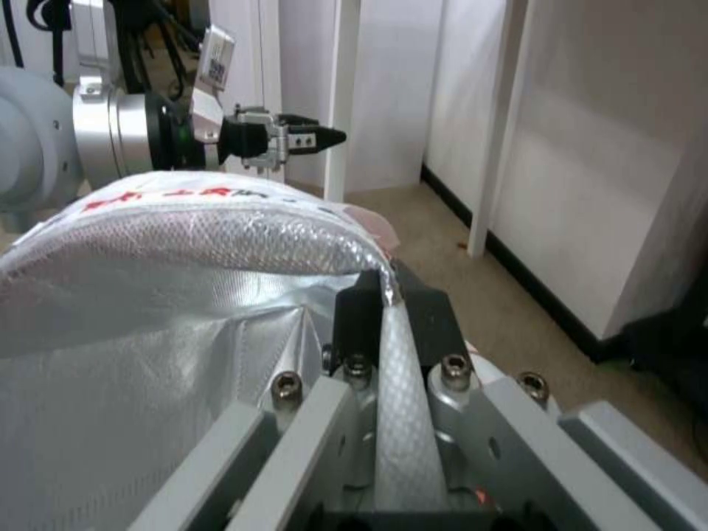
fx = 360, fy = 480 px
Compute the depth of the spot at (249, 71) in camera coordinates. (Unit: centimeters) approx. 108 cm
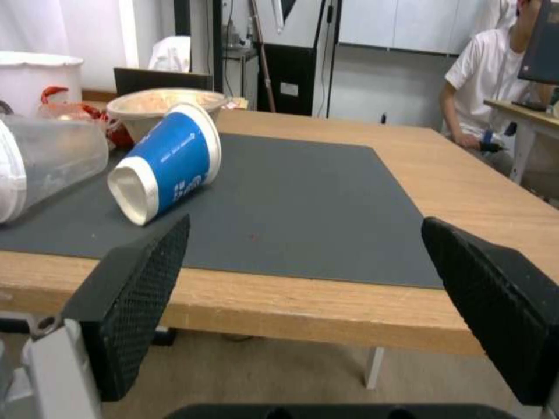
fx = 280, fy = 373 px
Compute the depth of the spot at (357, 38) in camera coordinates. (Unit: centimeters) approx. 235 cm
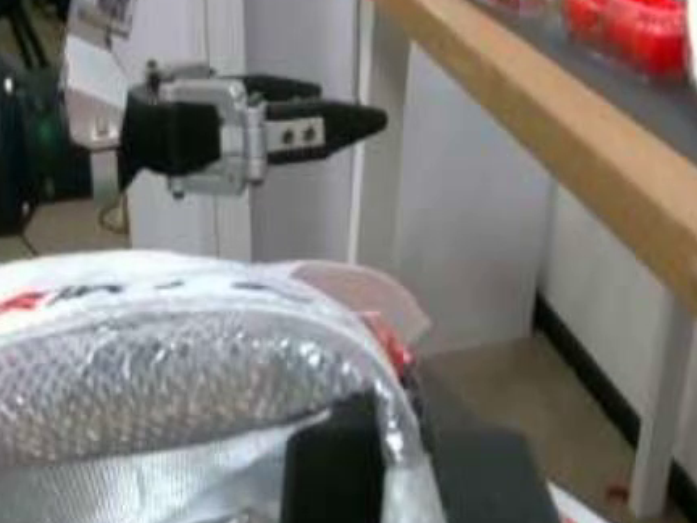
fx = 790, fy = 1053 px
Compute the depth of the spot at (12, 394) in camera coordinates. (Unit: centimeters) approx. 12 cm
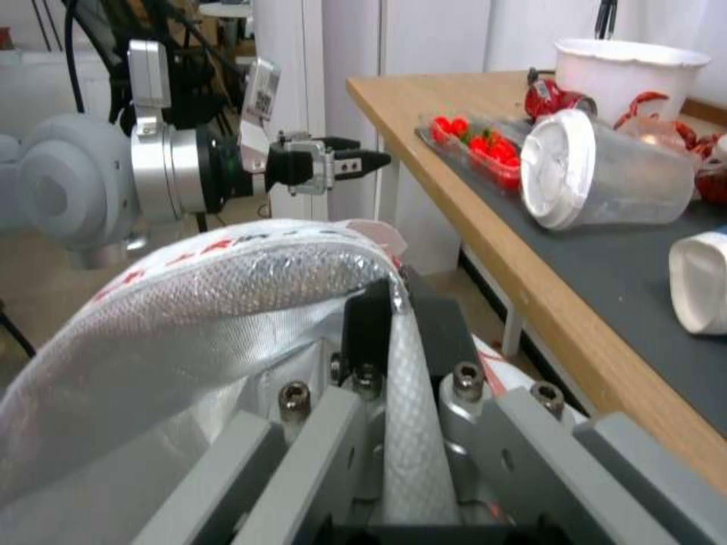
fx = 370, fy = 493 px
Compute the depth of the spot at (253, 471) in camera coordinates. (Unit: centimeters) approx. 7 cm
